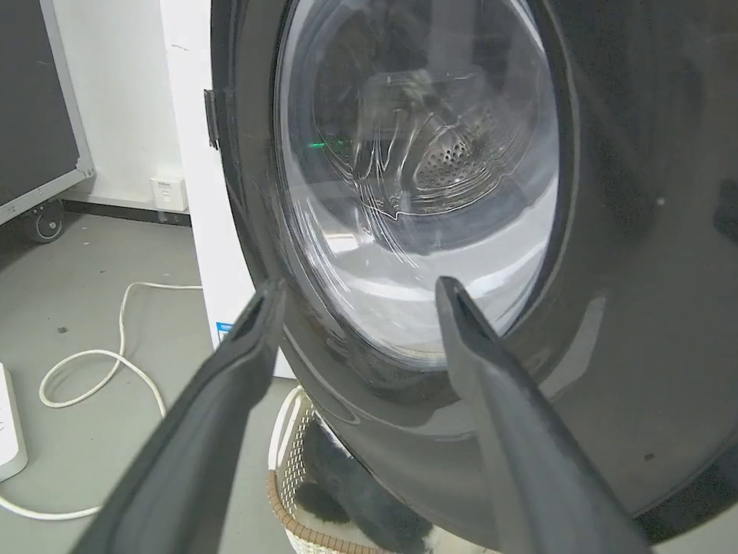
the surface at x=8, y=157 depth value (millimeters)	834
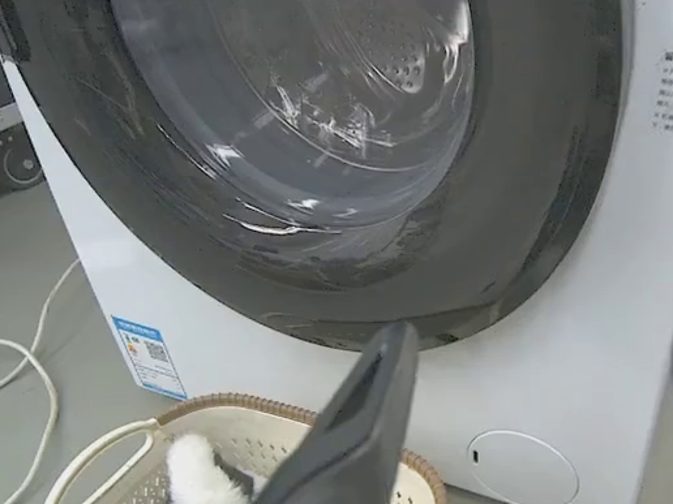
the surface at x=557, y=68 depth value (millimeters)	338
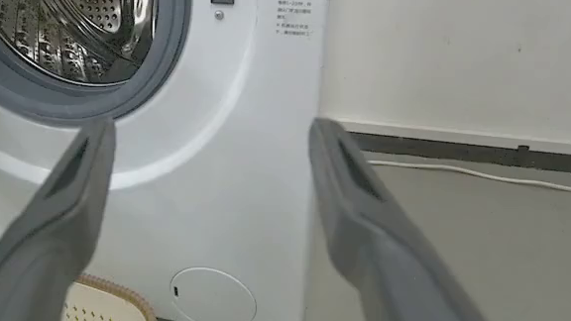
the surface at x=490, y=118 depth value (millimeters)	1032
